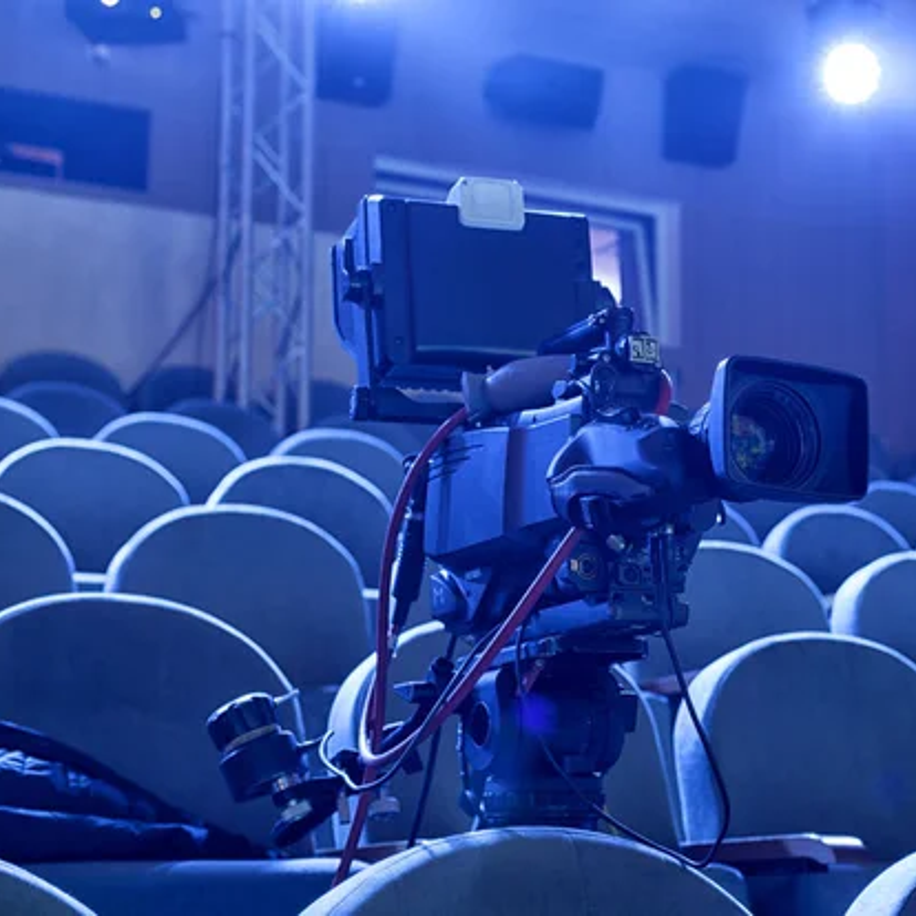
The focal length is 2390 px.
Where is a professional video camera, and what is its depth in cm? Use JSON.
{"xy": [536, 498], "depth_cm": 291.3}
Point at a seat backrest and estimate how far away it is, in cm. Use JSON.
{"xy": [824, 746], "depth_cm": 418.1}
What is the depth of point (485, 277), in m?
3.181
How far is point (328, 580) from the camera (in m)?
4.743
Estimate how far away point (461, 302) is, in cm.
315.9
